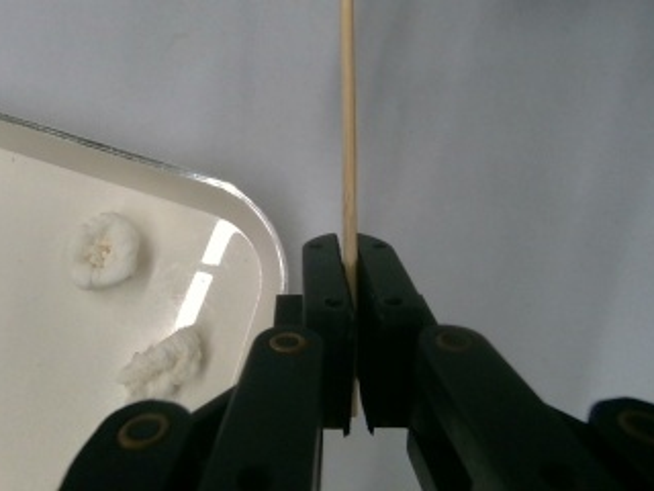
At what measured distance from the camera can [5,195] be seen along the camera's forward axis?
0.137 metres

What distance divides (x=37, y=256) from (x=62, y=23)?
0.080 m

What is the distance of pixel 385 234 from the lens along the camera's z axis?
145 millimetres

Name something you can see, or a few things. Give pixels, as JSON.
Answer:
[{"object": "wooden skewer", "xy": [348, 131]}]

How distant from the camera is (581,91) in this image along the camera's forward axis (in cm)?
15.1

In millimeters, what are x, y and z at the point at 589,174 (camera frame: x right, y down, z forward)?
(85, -23, 149)

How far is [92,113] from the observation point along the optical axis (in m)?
0.144

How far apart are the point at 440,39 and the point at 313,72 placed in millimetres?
44

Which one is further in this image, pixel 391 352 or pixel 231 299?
pixel 231 299

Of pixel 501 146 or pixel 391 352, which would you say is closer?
pixel 391 352

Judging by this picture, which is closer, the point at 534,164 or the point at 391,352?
the point at 391,352

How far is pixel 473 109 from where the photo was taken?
0.149 meters

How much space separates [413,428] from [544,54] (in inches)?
5.27

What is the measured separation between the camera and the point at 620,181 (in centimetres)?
14.9

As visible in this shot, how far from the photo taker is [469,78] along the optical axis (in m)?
0.150

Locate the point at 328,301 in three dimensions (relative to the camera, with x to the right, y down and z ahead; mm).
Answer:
(0, 10, 79)

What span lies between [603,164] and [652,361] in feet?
0.210

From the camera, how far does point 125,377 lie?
127 mm
